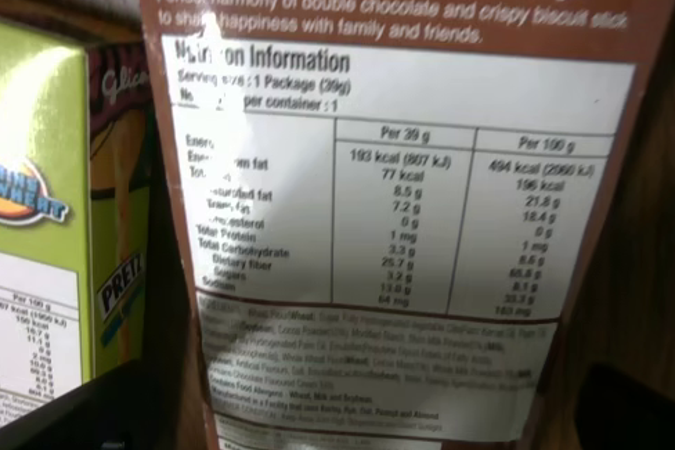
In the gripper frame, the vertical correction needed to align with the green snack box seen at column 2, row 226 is 3 cm up.
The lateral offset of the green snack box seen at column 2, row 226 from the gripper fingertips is 7 cm left.
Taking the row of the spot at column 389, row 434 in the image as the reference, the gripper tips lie above it.
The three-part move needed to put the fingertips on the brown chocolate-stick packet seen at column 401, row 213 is 1 cm right, 4 cm up and 0 cm back.
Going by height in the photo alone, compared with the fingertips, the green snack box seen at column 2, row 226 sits higher.
